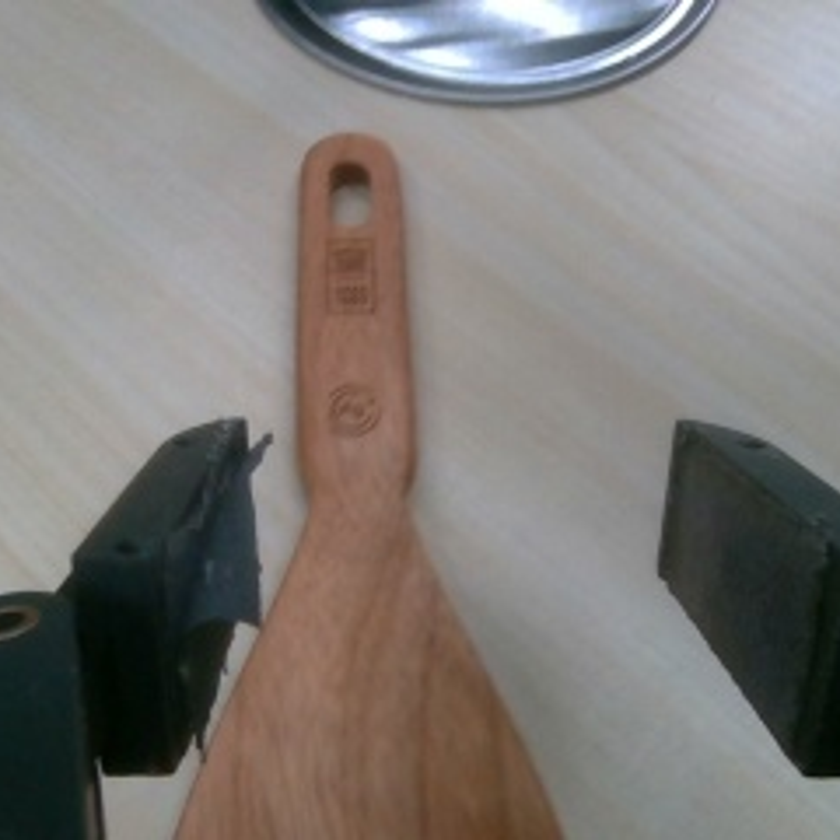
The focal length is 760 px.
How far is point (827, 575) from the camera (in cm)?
6.9
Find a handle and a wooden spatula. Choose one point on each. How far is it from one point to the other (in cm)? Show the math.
Handle: pixel (355, 383), depth: about 15.9 cm
Wooden spatula: pixel (365, 747), depth: about 13.2 cm
Gap across the image: about 6.5 cm
Depth gap = 15.9 - 13.2 = 2.7 cm
Distance = sqrt(gap across the image^2 + depth gap^2) = sqrt(6.5^2 + 2.7^2) = 7.0 cm
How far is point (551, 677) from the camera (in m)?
0.145
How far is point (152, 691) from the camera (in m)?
0.069
